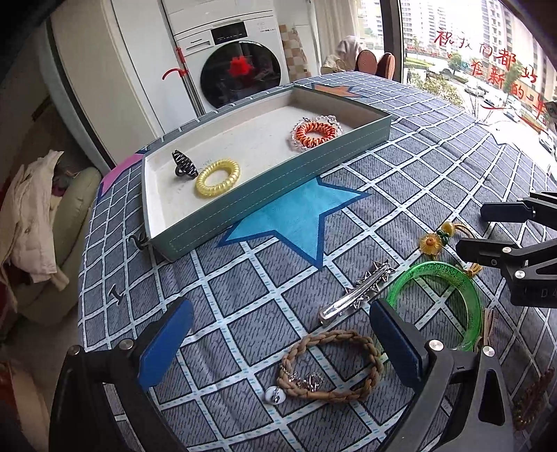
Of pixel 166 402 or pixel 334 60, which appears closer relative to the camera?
pixel 166 402

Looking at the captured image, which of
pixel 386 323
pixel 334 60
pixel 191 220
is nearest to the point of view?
pixel 386 323

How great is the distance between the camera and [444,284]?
12.1 centimetres

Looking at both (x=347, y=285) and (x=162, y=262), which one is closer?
(x=347, y=285)

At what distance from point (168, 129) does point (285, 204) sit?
1.289 m

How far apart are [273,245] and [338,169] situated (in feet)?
0.357

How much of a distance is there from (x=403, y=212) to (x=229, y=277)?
0.505 feet

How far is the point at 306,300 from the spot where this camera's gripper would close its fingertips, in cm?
2.0

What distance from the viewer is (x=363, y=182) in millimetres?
192

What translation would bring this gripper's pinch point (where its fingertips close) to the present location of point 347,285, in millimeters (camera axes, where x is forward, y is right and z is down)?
(8, 45, -2)

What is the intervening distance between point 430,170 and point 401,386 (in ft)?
0.702

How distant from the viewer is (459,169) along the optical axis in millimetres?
183

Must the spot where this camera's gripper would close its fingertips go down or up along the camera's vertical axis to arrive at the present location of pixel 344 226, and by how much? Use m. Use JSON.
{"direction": "up", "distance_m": 0.044}

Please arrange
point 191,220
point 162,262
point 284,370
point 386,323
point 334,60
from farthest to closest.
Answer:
point 334,60 → point 162,262 → point 191,220 → point 284,370 → point 386,323

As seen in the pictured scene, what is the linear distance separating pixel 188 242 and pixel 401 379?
0.175m

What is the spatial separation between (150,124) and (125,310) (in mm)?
963

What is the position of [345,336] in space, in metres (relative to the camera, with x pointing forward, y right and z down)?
(0.113, 0.038, 0.058)

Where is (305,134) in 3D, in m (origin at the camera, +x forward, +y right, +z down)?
(0.255, 0.032, -0.134)

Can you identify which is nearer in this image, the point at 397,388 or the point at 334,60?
the point at 397,388

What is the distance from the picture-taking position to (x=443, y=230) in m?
0.135

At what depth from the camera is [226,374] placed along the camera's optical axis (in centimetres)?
11.4

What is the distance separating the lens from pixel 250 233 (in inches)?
7.05

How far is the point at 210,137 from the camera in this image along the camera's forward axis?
1.015ft

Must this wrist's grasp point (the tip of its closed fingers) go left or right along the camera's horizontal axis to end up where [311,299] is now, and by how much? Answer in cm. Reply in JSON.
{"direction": "right", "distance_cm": 2.1}

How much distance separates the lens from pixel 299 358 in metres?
0.116

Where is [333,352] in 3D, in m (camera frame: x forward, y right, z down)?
(0.114, 0.032, 0.069)

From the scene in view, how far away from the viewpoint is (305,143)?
0.756ft
